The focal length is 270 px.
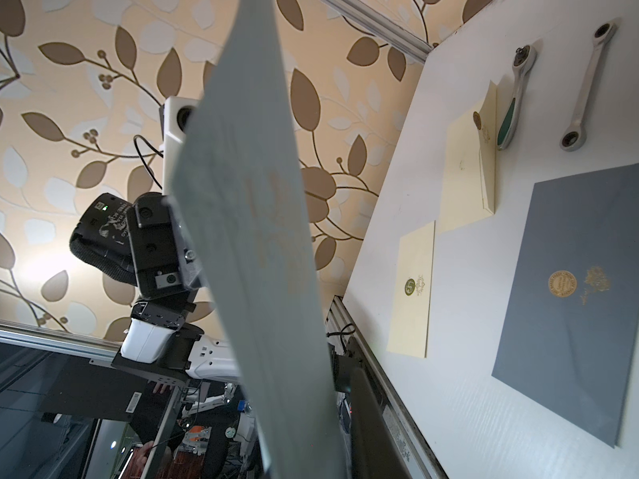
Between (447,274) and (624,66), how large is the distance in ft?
0.94

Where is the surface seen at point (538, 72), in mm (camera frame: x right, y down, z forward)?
(301, -214, 349)

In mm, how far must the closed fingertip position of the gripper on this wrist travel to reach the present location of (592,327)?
266

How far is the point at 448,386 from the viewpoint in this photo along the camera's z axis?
0.35 m

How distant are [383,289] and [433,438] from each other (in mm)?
277

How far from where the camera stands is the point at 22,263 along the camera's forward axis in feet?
2.21

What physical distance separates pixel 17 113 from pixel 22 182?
14.0cm

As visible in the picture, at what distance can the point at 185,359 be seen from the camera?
51.5cm

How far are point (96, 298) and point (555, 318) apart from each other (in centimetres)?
92.9

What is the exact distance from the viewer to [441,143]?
0.53 m

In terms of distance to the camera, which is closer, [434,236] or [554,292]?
[554,292]

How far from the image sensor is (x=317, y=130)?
76.4cm

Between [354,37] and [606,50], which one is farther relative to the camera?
[354,37]

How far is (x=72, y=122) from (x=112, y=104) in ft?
0.30

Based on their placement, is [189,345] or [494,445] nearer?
[494,445]

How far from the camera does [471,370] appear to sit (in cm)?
32.8

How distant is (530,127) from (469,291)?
0.718 ft

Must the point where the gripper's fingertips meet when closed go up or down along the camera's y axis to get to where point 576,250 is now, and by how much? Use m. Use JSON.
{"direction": "up", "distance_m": 0.039}

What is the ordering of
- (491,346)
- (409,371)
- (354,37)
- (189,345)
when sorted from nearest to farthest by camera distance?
(491,346), (409,371), (189,345), (354,37)

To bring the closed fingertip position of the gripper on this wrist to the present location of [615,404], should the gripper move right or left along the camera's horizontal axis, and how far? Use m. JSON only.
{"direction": "right", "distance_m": 0.224}

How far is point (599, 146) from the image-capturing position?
253 mm

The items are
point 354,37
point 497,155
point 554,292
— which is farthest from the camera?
point 354,37

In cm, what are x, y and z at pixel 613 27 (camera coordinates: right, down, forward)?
(31.6, -21.3, 26.7)

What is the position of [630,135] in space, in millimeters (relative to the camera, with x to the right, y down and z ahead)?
(287, -89, 231)

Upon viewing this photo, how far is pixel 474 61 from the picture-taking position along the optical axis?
0.50m

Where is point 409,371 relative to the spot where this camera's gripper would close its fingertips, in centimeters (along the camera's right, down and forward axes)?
(14.4, 15.2, 34.2)

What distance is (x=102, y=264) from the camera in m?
0.28
